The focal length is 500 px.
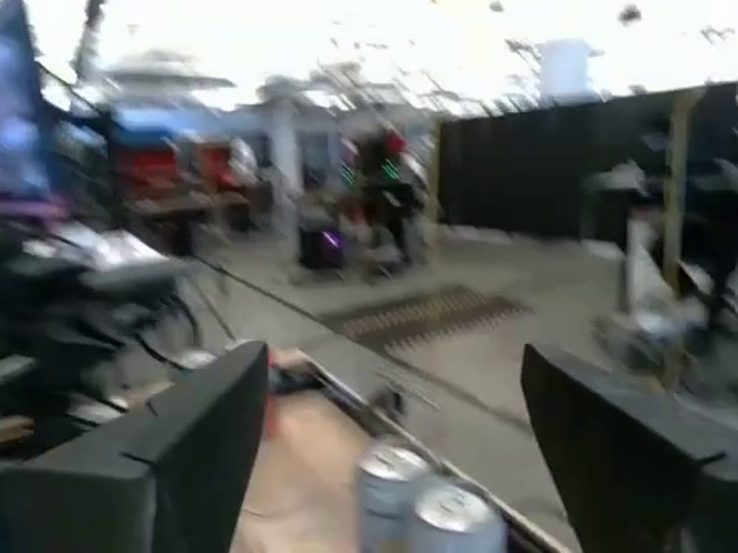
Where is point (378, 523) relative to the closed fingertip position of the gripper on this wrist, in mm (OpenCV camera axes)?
(2, 165, 259)

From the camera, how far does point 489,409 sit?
2.512 m

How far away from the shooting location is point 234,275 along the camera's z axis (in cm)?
507.3

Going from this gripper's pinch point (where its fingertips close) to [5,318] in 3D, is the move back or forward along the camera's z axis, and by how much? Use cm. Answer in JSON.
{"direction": "forward", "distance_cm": 39.6}

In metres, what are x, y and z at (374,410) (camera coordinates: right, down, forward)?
(0.007, 0.184, 0.679)

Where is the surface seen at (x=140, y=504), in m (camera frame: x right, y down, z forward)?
(-0.025, 0.025, 0.053)

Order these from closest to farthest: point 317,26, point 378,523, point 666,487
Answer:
point 666,487, point 378,523, point 317,26

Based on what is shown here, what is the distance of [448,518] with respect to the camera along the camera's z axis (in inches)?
13.18

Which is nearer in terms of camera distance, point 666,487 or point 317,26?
point 666,487

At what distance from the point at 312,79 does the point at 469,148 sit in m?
1.805

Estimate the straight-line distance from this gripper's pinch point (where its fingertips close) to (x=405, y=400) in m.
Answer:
0.682

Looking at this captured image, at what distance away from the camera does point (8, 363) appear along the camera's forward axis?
1.542ft

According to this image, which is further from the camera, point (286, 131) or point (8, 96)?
point (286, 131)

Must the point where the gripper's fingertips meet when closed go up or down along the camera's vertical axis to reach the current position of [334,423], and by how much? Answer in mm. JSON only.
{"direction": "down", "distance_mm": 185}

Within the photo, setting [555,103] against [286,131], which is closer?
[555,103]

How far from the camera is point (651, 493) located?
0.226 feet

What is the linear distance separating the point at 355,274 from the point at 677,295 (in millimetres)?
2858

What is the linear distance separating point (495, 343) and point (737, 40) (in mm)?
2832

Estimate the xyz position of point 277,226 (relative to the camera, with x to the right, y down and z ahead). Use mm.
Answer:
(-1045, -569, 5628)

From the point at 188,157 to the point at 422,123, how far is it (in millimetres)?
2432

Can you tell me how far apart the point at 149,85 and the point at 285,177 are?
1608 mm

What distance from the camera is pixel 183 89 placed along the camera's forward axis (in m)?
4.792

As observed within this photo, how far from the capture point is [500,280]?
475.8 centimetres

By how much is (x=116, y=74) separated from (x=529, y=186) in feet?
13.212

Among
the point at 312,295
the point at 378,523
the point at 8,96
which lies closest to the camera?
the point at 378,523

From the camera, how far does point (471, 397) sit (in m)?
2.629

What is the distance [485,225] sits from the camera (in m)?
5.268
